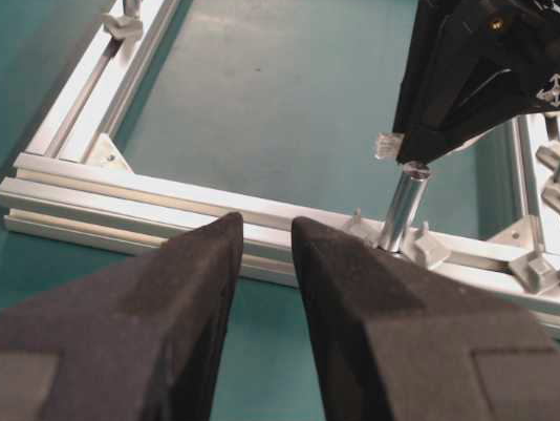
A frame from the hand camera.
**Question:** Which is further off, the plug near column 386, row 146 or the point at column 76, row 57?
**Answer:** the point at column 76, row 57

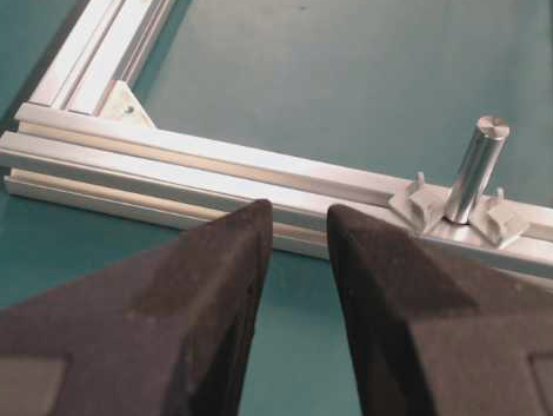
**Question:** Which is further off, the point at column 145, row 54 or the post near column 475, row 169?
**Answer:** the point at column 145, row 54

